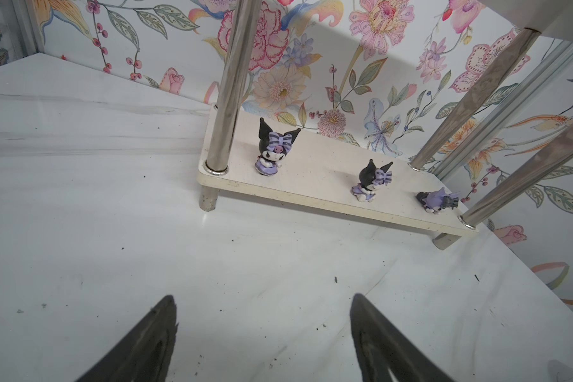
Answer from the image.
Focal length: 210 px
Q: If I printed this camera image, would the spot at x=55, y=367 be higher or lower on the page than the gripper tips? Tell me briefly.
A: In the camera image, the spot at x=55, y=367 appears lower than the gripper tips.
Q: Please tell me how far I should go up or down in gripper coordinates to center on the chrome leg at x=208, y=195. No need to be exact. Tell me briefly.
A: It's 5 centimeters down.
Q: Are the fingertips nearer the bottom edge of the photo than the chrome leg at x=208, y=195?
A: Yes.
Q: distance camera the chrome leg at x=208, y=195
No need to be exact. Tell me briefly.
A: About 28 centimeters from the camera.
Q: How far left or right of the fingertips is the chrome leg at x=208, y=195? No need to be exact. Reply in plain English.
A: 7 centimeters left to line up with the chrome leg at x=208, y=195.
